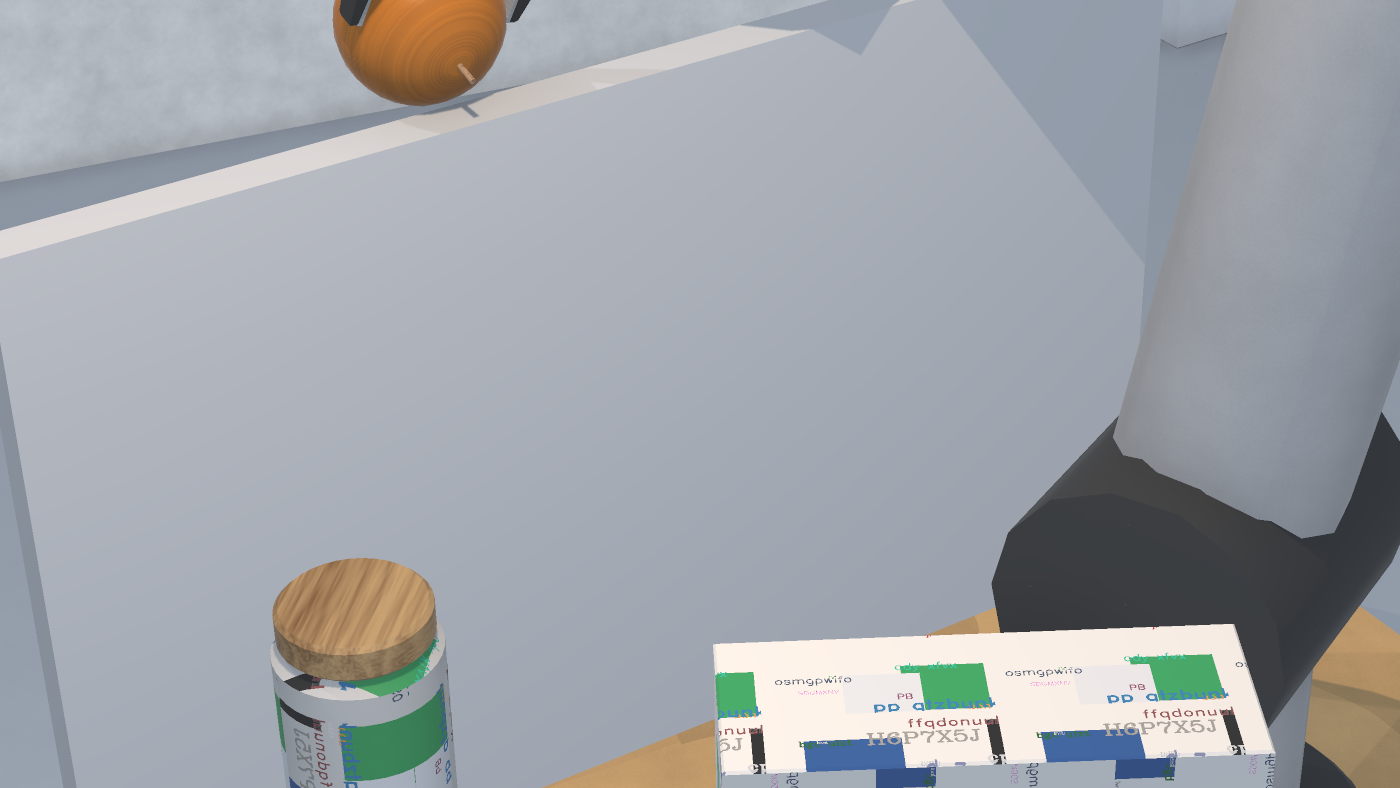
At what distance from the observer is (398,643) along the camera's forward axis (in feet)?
3.362

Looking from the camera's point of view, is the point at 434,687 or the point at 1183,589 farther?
the point at 434,687

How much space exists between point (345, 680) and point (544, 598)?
0.770ft

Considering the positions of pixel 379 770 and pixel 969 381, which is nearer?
pixel 379 770

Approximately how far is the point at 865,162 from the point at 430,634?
0.317 m

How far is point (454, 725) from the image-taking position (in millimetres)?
1259

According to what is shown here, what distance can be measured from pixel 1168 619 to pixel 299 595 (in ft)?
1.010

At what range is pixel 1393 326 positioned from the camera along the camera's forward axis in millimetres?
942

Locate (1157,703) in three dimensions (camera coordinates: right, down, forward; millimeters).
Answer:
(134, 90, 854)

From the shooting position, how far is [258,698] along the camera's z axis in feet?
3.919

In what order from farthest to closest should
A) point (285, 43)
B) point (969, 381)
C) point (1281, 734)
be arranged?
1. point (285, 43)
2. point (969, 381)
3. point (1281, 734)

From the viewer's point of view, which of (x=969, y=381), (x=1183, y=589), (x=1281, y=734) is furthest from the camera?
(x=969, y=381)

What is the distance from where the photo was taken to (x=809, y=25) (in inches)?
46.96

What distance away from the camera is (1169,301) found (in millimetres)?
962

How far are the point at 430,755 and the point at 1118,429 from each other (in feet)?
0.897

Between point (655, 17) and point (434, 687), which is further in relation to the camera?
point (655, 17)

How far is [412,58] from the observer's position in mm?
1106

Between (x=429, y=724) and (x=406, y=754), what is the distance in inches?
0.53

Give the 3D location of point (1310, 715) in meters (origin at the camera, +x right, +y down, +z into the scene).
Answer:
(0.253, 0.133, 1.210)

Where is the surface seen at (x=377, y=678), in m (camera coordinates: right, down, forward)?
(-0.114, 0.100, 1.030)

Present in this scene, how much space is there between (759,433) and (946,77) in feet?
0.573

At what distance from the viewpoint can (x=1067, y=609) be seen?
1.010 metres

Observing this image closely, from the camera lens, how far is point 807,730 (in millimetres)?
846
